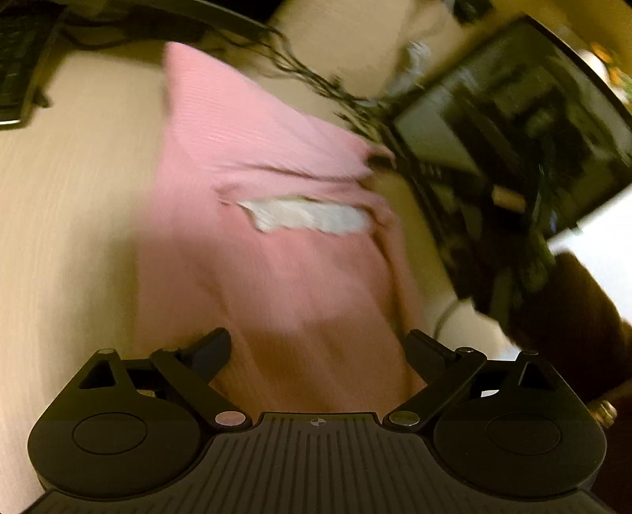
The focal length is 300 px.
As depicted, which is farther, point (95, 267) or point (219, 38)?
point (219, 38)

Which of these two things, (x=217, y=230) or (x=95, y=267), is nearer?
(x=95, y=267)

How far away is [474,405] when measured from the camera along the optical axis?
5.9 cm

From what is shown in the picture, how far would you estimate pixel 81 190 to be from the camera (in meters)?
0.153

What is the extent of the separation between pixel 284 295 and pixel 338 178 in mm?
128

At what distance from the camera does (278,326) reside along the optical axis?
7.35 inches

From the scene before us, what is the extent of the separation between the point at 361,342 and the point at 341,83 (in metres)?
0.475

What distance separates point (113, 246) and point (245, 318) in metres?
0.093

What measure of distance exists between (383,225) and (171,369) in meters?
0.262

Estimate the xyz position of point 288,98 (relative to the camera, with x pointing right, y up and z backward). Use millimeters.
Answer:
(-31, 242, -388)

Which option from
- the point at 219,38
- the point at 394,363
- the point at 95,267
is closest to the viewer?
the point at 95,267

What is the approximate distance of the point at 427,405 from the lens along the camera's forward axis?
65 mm

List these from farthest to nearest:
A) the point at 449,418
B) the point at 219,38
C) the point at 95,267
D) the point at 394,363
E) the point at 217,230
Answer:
the point at 219,38 > the point at 394,363 > the point at 217,230 > the point at 95,267 > the point at 449,418

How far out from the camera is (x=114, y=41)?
21.9cm

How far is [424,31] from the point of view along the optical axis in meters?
0.399

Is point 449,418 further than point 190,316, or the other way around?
point 190,316

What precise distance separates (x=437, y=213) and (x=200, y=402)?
46.9 centimetres

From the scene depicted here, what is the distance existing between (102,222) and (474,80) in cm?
55.5

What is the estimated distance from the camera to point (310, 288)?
21.9 cm

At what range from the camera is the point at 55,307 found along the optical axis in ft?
0.388

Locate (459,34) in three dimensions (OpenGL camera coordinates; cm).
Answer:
(28.7, 44.9, -40.1)

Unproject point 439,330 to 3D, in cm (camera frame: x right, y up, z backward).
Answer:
(15.9, -7.9, -34.7)

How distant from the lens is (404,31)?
1.309ft
